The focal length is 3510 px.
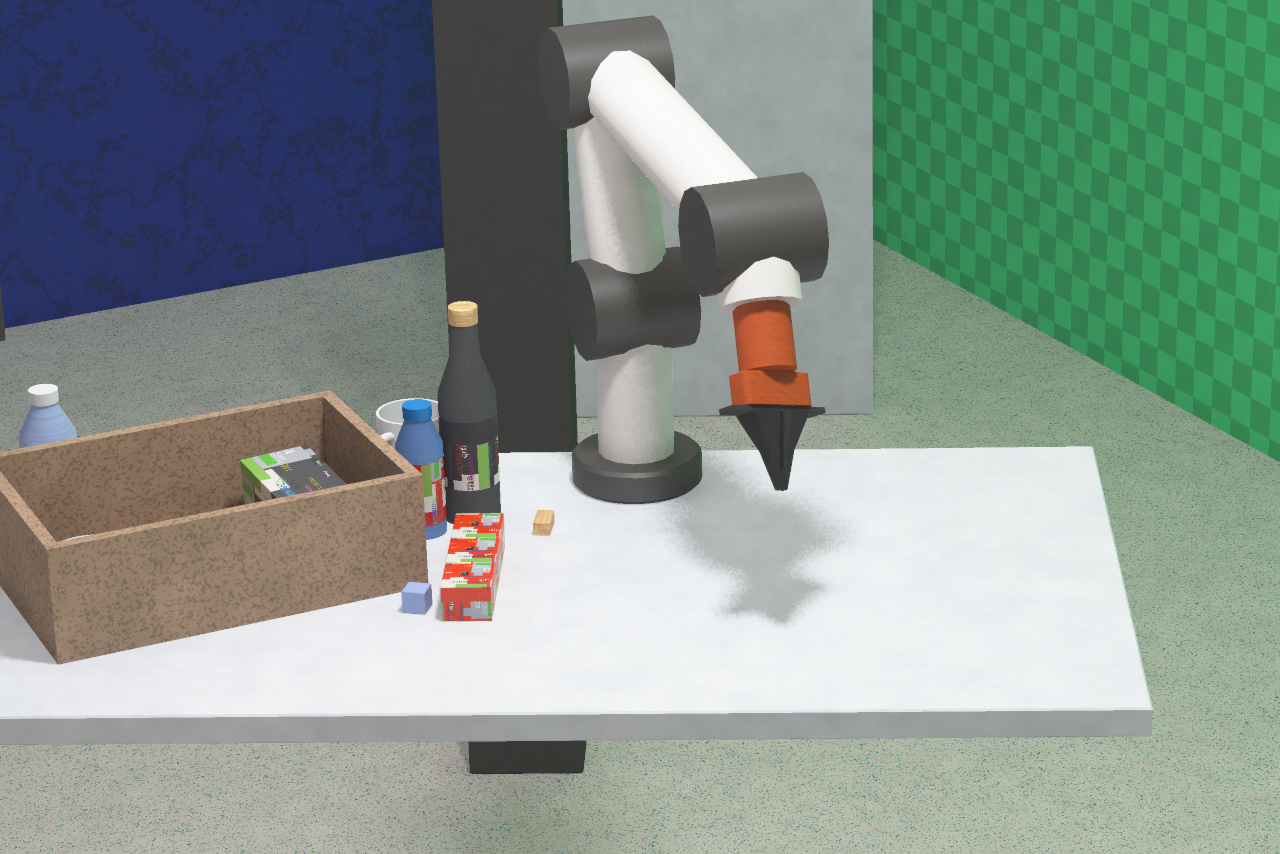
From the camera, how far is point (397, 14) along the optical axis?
23.476ft

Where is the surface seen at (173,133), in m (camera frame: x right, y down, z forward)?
(-0.932, -0.586, 7.016)

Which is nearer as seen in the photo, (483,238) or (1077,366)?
(483,238)

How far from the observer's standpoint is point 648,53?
3588 mm

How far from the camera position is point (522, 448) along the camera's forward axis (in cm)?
496.4

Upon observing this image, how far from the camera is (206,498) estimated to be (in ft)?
11.92

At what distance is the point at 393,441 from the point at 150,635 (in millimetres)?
416

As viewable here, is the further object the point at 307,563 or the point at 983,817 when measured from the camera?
the point at 983,817

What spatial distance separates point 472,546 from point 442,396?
183 millimetres

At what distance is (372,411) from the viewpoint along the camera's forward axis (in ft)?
21.39

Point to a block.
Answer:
(543, 522)

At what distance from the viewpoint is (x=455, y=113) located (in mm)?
4783

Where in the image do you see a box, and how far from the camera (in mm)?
[473, 567], 3441 mm

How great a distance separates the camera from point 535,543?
3.58m

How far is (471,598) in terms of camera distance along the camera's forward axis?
11.167 feet

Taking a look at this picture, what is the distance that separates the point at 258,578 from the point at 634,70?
63.9 cm

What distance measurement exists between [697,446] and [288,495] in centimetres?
46.5

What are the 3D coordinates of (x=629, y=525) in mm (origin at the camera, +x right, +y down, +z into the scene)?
(-11, 101, 3620)

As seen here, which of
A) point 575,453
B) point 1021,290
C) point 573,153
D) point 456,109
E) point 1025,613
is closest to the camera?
point 1025,613
